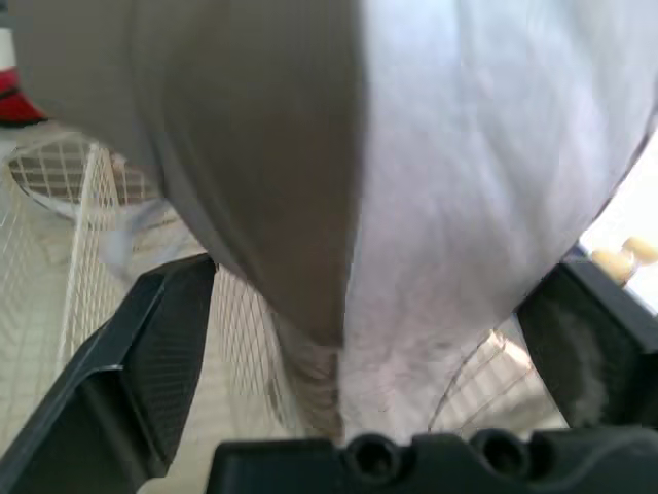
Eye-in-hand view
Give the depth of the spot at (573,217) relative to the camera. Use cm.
7
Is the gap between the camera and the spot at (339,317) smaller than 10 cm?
Yes
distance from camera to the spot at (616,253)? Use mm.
374
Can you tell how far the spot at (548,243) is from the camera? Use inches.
3
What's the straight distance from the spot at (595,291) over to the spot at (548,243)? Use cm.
1
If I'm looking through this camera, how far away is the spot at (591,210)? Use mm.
68
